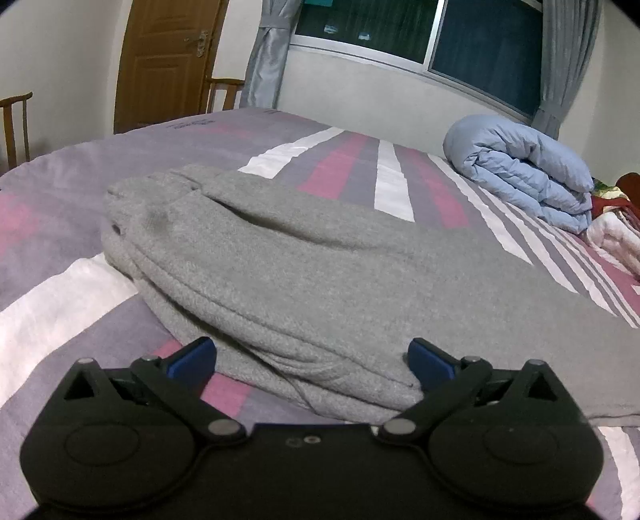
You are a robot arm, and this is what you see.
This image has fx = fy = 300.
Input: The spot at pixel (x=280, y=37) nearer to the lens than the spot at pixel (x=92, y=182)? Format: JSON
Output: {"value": false}
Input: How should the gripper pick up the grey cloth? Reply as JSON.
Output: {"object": "grey cloth", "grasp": "pinch a folded edge between both fingers", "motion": "lift slowly", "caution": "avoid catching the bedding underneath"}
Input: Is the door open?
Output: No, the brown door looks closed.
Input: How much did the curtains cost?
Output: I can't tell the curtains' price from a photo.
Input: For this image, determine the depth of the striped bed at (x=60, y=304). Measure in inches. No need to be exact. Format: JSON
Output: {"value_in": 5}
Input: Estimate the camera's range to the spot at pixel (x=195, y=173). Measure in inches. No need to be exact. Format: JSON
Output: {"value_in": 9}
